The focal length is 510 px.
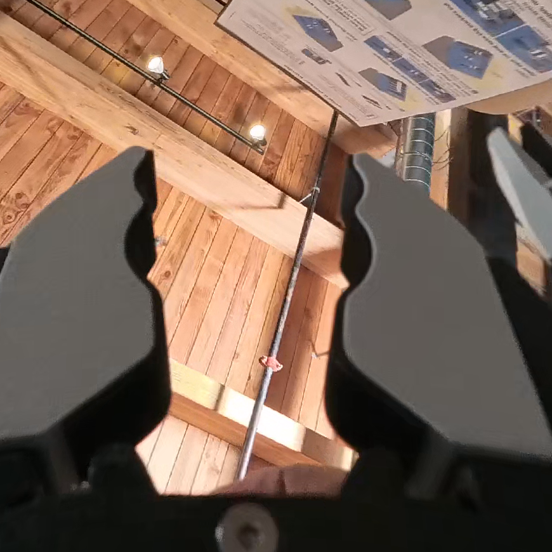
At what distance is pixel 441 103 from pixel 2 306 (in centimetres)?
61.5

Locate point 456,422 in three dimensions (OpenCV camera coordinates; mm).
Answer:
(23, 18, 71)

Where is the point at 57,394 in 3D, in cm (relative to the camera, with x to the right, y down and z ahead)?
(-2.9, 1.5, 7.0)

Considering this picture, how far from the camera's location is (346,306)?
0.088 metres

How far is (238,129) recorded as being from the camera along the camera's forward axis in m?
3.688

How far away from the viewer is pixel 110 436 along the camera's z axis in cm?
7.3

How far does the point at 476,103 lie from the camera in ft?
1.871

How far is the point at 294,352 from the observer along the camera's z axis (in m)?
3.362

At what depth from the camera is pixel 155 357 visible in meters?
0.076

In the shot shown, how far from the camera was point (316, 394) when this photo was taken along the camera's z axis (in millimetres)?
3365

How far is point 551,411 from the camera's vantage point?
0.074 m

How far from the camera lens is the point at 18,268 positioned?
3.42 inches

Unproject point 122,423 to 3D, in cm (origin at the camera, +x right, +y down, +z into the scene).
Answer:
(-2.1, 1.9, 7.4)
